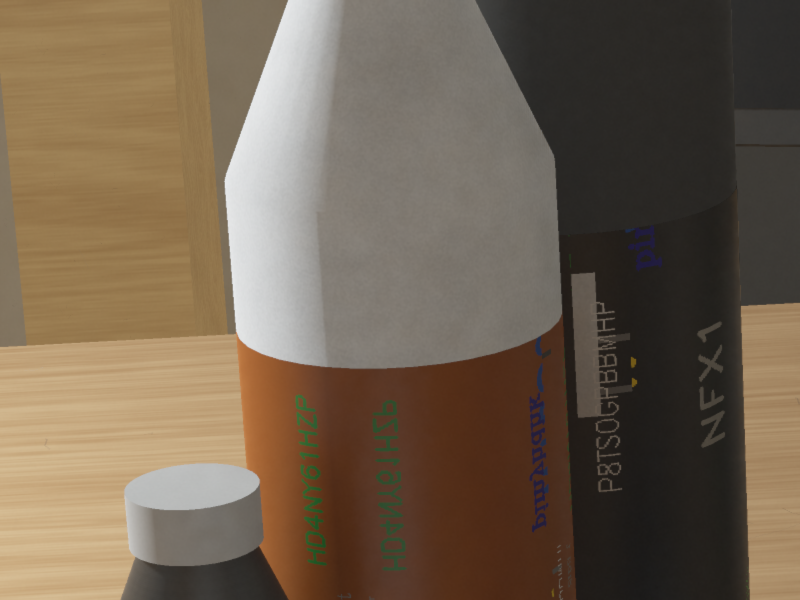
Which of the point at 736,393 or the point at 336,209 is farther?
the point at 736,393

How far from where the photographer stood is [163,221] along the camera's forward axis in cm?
279.8

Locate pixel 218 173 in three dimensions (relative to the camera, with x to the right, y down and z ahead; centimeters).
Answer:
(-21.2, -14.7, 375.2)

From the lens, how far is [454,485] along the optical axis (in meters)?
0.723

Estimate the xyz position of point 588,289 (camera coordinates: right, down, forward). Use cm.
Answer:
(4.7, -0.3, 79.6)

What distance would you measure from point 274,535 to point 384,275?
7.4cm

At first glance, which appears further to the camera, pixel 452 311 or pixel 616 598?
pixel 616 598

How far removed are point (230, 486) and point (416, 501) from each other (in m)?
0.043

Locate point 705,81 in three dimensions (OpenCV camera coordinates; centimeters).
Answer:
(7.6, -5.4, 79.8)

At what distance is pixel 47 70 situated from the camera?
276.1cm

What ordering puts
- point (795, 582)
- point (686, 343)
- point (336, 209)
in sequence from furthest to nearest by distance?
1. point (795, 582)
2. point (686, 343)
3. point (336, 209)

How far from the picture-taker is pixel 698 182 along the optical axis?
0.802 metres

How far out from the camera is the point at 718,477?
827mm

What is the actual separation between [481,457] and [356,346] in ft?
0.128

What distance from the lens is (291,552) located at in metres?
0.738

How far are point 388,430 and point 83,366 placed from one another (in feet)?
1.733

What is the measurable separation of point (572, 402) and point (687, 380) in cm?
3.1

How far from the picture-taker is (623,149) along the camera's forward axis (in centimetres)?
78.8

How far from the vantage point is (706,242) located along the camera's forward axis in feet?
2.651

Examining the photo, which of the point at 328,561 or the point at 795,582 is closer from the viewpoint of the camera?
the point at 328,561

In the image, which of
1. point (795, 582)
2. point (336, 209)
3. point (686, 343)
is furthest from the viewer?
point (795, 582)

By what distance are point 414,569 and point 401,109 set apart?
0.105 meters

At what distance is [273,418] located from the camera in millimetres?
732
